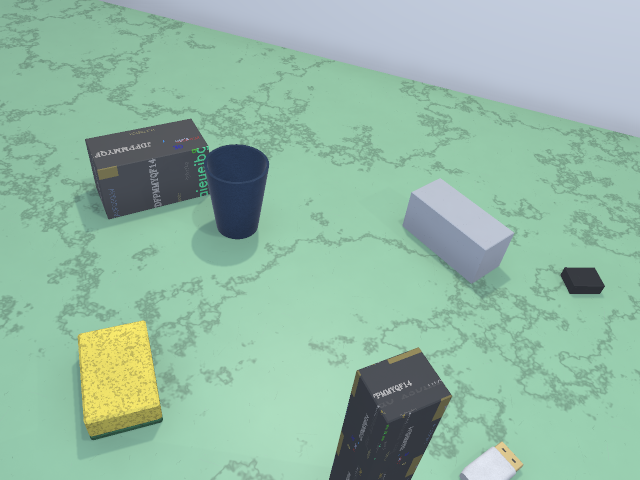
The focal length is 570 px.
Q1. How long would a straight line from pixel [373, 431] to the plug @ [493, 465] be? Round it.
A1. Roughly 20 cm

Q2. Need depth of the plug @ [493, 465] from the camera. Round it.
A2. Roughly 48 cm

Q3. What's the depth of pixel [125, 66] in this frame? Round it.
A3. Roughly 90 cm

